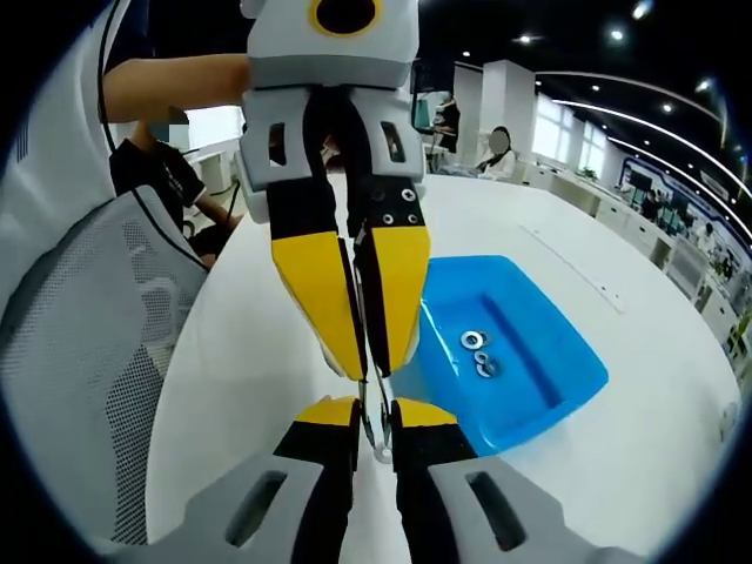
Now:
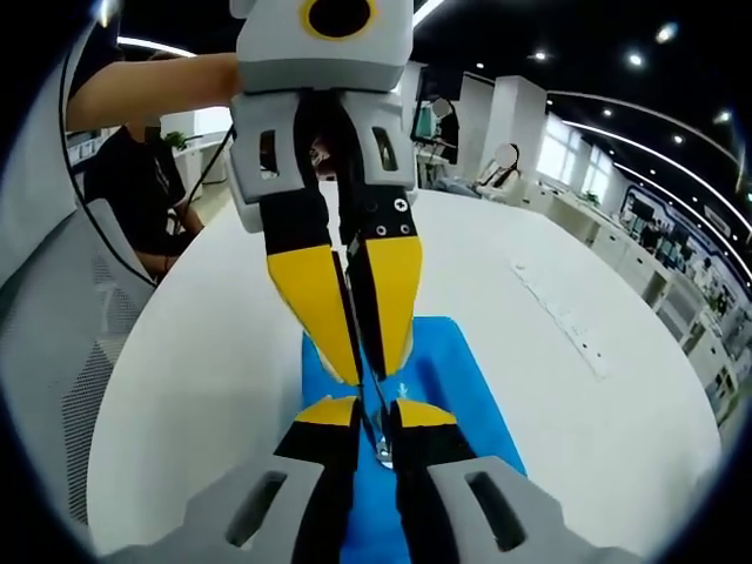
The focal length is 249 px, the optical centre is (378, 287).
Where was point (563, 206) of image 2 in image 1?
[563, 183]
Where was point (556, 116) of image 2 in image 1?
[546, 96]
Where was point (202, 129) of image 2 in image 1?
[198, 144]
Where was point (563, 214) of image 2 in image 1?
[565, 191]
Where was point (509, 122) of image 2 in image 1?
[500, 106]
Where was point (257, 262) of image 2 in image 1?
hidden
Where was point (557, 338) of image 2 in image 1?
[579, 284]
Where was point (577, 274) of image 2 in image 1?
[586, 237]
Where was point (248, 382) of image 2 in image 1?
hidden
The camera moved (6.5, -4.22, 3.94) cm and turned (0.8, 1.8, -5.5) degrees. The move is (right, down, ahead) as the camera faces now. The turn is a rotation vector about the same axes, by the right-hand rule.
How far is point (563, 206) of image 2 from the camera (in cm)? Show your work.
Same point in image 1: (563, 183)
Lens distortion: too large to triangulate
Depth ≈ 226.0 cm
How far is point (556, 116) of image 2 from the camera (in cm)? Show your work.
Same point in image 1: (546, 96)
Lens distortion: too large to triangulate
Depth ≈ 315.5 cm
